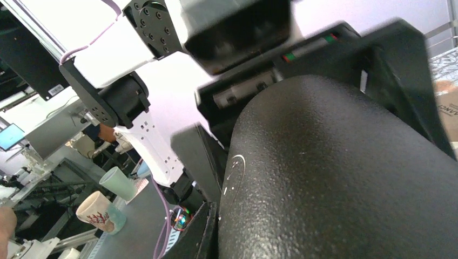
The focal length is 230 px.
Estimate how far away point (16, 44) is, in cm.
77.8
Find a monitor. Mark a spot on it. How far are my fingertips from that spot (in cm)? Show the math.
Where the fingertips would meet: at (234, 214), depth ≈ 9.5 cm
Monitor: at (12, 133), depth ≈ 300.0 cm
Ahead = object depth - fingertip depth = 300.0 - 9.5 = 290.5 cm
Right of the fingertips ≈ -284.8 cm
Down from the fingertips ≈ -0.9 cm
Total distance = sqrt(ahead^2 + right^2 + down^2) = sqrt(290.5^2 + (-284.8)^2 + (-0.9)^2) = 406.8 cm
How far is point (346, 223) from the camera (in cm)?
5.0
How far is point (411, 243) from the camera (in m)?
0.044
